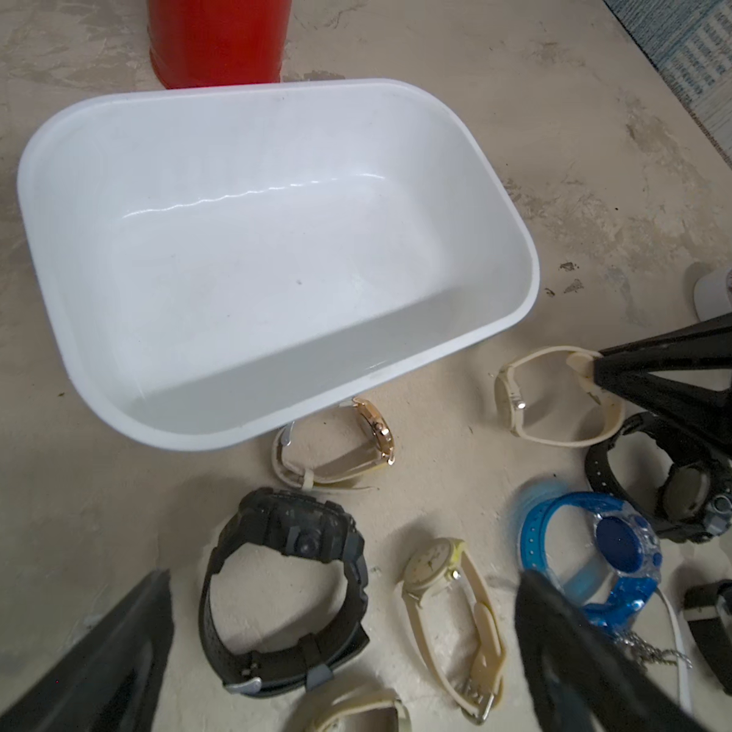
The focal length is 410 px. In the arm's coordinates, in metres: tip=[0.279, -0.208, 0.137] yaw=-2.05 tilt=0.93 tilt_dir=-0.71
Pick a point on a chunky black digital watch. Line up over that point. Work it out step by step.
Chunky black digital watch: pixel (293, 532)
Spot straight below the gripper: (276, 571)
Gap right in the picture ~ -0.002 m
Gap up in the picture ~ 0.014 m
Picture right, in the arm's axes = (cos(yaw), sin(yaw)) = (cos(-2.05), sin(-2.05)) = (-0.461, -0.887)
Picture up, in the arm's axes = (-sin(yaw), cos(yaw)) = (0.887, -0.461)
Move = gap right * picture right + gap up * picture up = -0.002 * (-0.461, -0.887) + 0.014 * (0.887, -0.461) = (0.013, -0.005) m
Goal = tip + move = (0.279, -0.208) + (0.013, -0.005) = (0.292, -0.213) m
Length of the move = sqrt(0.013**2 + (-0.005)**2) = 0.014 m
Lined up before moving (within 0.02 m)? 0.014 < 0.02, so yes
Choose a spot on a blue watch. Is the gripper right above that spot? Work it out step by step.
Blue watch: pixel (617, 545)
Spot straight below the gripper: (276, 571)
Gap right in the picture ~ 0.196 m
Gap up in the picture ~ 0.009 m
Picture right, in the arm's axes = (cos(yaw), sin(yaw)) = (cos(-2.05), sin(-2.05)) = (-0.461, -0.887)
Picture up, in the arm's axes = (-sin(yaw), cos(yaw)) = (0.887, -0.461)
Move = gap right * picture right + gap up * picture up = 0.196 * (-0.461, -0.887) + 0.009 * (0.887, -0.461) = (-0.082, -0.178) m
Goal = tip + move = (0.279, -0.208) + (-0.082, -0.178) = (0.197, -0.386) m
Length of the move = sqrt((-0.082)**2 + (-0.178)**2) = 0.196 m
Lined up (within 0.02 m)? 0.196 >= 0.02, so no
